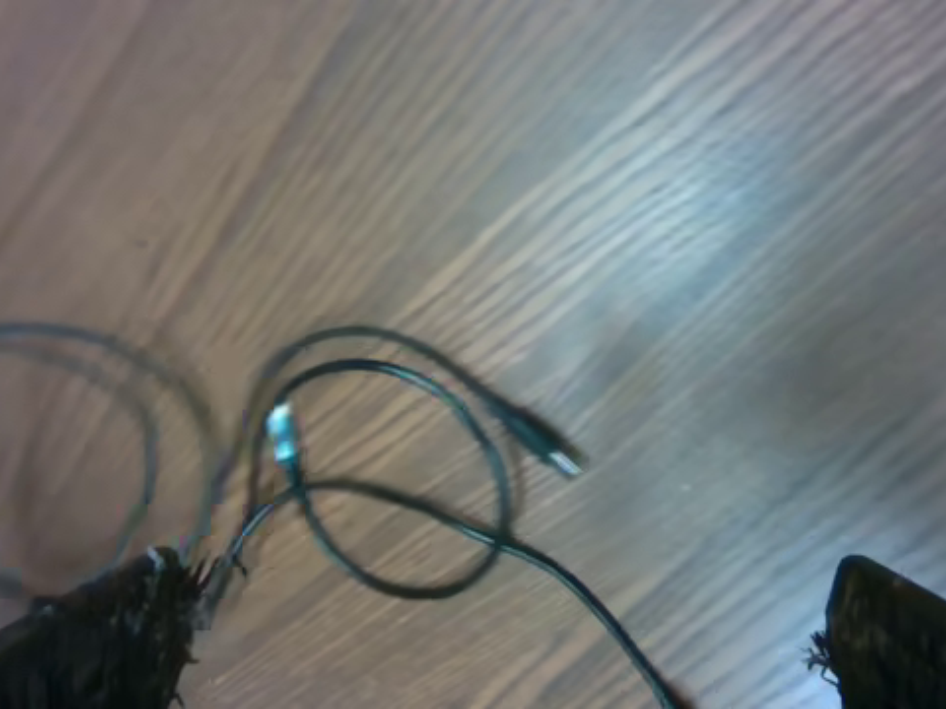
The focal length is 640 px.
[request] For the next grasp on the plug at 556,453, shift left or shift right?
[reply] Right.
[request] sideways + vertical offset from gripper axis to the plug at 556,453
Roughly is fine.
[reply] Right 0.01 meters and down 0.09 meters.
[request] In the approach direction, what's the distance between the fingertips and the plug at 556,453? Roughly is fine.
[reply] 0.17 meters.
